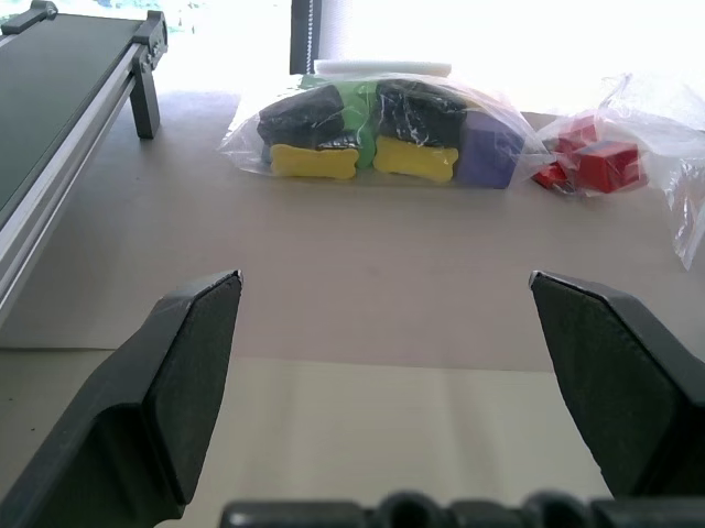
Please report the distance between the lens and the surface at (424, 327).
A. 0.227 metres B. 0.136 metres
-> A.
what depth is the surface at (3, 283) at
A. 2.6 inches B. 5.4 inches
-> B.
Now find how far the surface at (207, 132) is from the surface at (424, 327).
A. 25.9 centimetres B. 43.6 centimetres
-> A.
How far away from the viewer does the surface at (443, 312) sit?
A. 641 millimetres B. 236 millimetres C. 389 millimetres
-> B.
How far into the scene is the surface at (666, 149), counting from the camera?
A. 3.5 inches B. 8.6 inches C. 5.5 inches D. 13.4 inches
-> D.
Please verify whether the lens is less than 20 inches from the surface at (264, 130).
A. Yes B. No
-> A.
